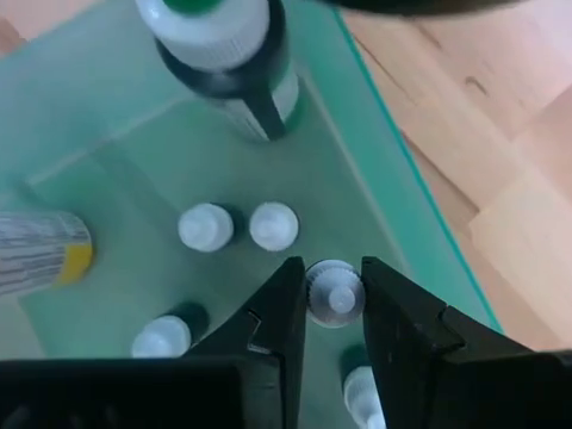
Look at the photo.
**Question:** From the camera's view, to reach the green tray at 73,131, which way must the white cap at 274,224 travel horizontally?
**Answer:** left

**Question:** To drag the green tray at 73,131 across to the white cap at 274,224, does it go up or down in the image?
**Answer:** down

**Question:** The gripper's maximum opening is 0.029m. Is the white cap at 274,224 too wide to go between the fingers?
**Answer:** no

